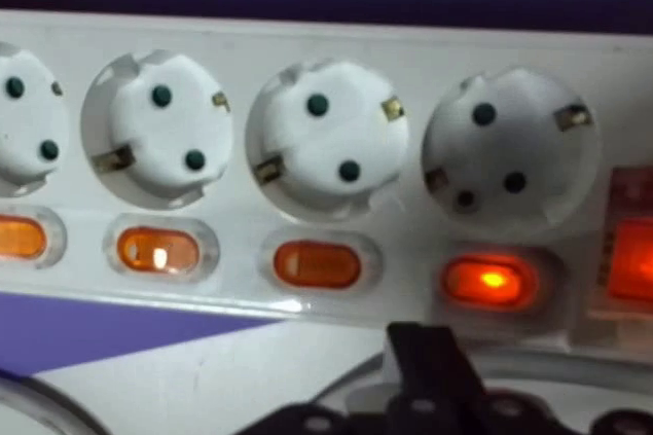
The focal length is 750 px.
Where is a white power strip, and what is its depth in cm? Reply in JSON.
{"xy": [340, 157], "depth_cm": 19.6}
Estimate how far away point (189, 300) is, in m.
0.200
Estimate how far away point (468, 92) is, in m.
0.182
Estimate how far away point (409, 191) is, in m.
0.180
